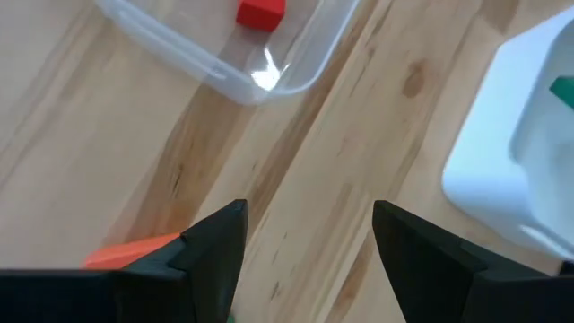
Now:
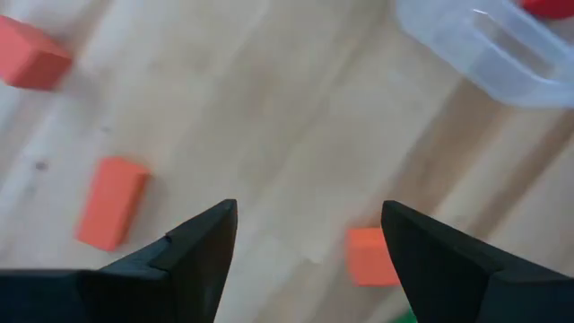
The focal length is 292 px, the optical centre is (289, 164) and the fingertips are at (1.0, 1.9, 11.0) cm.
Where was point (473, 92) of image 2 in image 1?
[213, 98]
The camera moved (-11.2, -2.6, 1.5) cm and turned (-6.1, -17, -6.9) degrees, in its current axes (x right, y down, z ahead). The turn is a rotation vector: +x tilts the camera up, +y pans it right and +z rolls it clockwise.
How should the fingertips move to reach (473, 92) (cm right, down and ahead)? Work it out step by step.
In image 1: (213, 98)
Lens distortion: small
Corrected for the turn = (213, 98) rotated by (6.1, 17, 6.9) degrees = (311, 63)
Disparity in x = 311 − 473 = -162 px
Pixels from centre = 311 − 289 = 22 px
Depth = (focal length × move right − pixels from centre × move ahead) ÷ disparity = (292 × (-11.2) − 22 × 1.5) ÷ (-162) = (-3270.4 − 33) ÷ (-162) = -3303.4 ÷ (-162) = 20.4 cm
Right of the camera ≈ 13.0 cm
Down from the camera ≈ -5.1 cm
From the fingertips = (right, down, depth) − fingertips = (13.0, -5.1, 20.4) − (1.0, 1.9, 11.0) = (12.0, -7.0, 9.4) cm
Would the fingertips close on that exact spot? no
